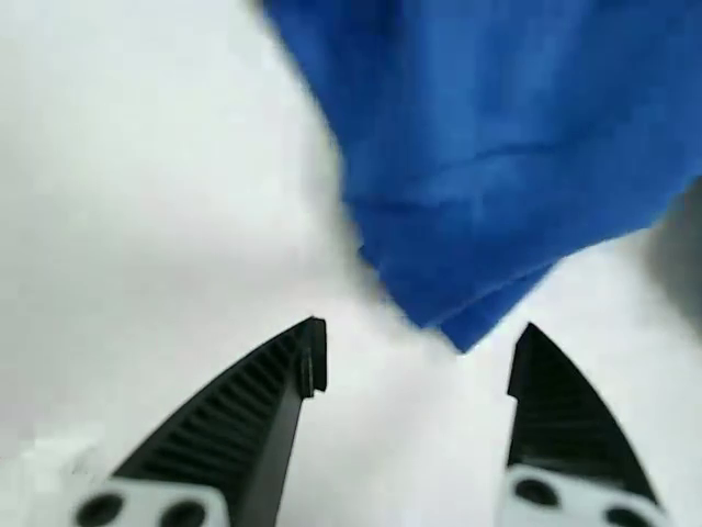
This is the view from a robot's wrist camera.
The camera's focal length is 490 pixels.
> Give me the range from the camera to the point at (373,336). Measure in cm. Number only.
19.4
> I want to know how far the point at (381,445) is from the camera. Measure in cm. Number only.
21.2
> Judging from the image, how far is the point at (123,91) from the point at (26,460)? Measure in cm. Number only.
17.5
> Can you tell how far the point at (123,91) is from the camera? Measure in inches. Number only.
6.6
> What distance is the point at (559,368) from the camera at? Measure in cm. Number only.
10.7
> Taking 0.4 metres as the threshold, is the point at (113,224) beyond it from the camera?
Nope.
